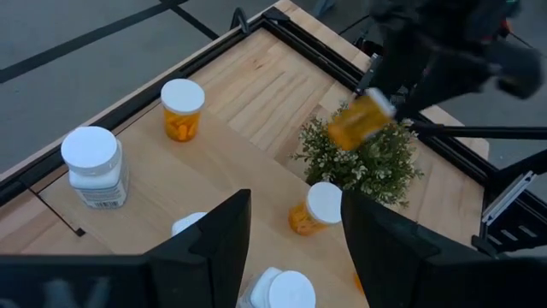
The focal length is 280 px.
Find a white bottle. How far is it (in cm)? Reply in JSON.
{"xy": [91, 154], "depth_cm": 22.0}
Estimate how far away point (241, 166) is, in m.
0.352
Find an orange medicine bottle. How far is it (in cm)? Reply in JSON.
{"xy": [369, 114], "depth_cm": 29.3}
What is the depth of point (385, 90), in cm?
30.6
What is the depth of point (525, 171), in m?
0.632
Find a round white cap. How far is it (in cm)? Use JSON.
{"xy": [323, 200], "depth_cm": 28.8}
